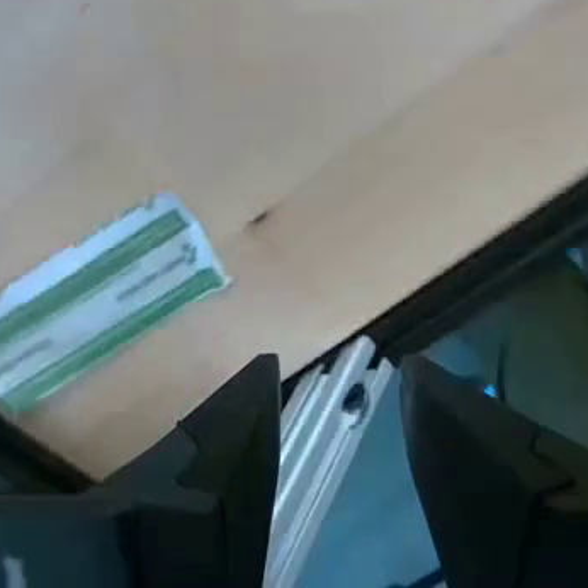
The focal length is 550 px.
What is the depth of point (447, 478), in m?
0.081
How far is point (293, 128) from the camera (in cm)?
14.9
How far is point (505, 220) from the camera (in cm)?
17.3
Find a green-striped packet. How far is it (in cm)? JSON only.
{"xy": [118, 281], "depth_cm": 16.7}
